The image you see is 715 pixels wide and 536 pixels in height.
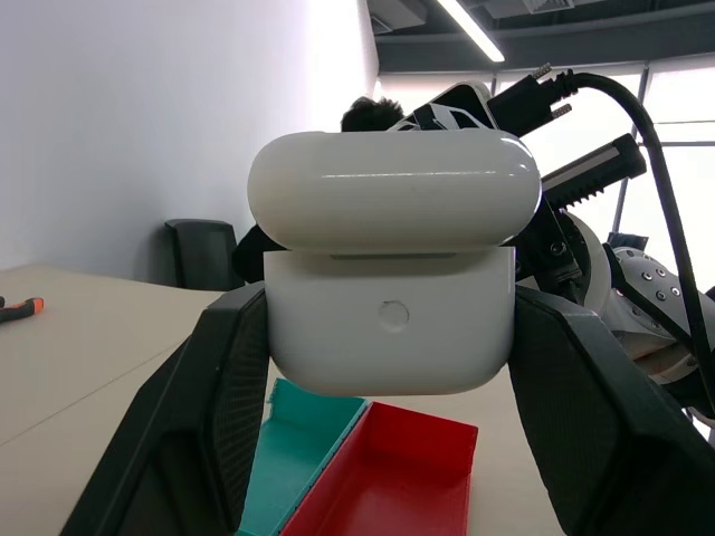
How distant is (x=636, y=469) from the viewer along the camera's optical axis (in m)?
0.060

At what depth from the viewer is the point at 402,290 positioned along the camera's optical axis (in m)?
0.086

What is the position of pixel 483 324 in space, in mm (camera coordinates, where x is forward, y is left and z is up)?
(86, -24, -11)

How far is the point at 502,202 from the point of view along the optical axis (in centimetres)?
7.5

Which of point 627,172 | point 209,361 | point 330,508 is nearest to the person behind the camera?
point 209,361

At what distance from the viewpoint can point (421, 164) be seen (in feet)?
0.246

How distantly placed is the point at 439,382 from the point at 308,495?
18.0 centimetres

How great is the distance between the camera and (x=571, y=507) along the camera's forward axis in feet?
0.224

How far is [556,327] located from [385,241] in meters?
0.033

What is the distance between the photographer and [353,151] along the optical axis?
3.03 inches

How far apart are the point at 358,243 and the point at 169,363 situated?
0.037 meters

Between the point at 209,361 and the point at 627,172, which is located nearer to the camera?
the point at 209,361

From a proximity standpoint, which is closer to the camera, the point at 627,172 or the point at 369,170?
the point at 369,170

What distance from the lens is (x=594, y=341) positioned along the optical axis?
69 mm

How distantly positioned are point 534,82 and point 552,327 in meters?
0.126

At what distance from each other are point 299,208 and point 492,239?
0.035 meters

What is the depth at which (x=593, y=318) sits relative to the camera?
0.075 meters

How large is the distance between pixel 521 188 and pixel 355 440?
26.7cm

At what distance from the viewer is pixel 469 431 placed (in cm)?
30.9

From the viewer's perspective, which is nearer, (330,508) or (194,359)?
(194,359)

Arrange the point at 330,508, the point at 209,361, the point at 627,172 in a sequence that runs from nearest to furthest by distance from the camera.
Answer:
the point at 209,361 < the point at 627,172 < the point at 330,508

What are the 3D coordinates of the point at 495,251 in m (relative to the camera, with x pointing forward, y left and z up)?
(0.085, -0.027, 0.004)

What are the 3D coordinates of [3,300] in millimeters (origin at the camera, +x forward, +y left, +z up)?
(586, 478, -42)
